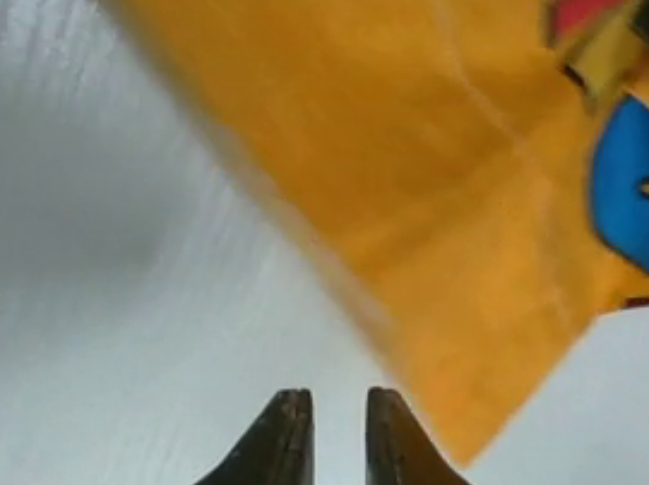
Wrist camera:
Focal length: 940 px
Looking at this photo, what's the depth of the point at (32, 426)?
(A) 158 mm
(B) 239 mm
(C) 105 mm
A
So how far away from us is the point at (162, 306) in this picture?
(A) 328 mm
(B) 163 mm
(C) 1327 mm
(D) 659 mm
B
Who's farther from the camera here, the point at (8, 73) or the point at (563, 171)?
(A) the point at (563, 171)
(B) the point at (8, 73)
A
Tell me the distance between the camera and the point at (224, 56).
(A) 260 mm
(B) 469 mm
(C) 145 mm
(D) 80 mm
C
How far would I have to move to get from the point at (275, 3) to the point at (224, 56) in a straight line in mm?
11 mm
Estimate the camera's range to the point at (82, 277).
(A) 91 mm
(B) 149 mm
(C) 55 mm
B
